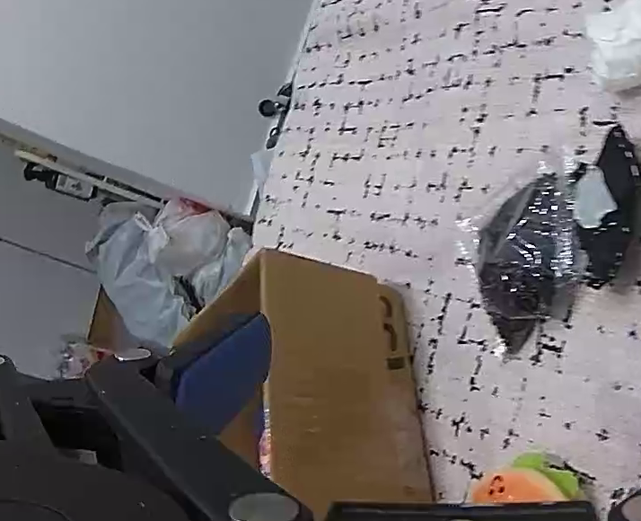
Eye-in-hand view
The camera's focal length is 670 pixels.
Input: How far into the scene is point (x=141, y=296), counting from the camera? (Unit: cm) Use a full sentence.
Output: Point (x=141, y=296) appears at a camera distance of 166.9cm.
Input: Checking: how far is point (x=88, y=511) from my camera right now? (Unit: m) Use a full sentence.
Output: The depth of point (x=88, y=511) is 0.061m.
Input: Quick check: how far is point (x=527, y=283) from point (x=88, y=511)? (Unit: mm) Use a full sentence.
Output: The distance separating point (x=527, y=283) and point (x=88, y=511) is roughly 256mm.
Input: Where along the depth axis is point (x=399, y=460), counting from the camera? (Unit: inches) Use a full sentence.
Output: Point (x=399, y=460) is at a depth of 13.3in.
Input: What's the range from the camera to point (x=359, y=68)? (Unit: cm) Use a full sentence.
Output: The distance between the lens and point (x=359, y=68) is 52.5cm.
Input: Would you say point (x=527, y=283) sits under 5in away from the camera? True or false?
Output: false
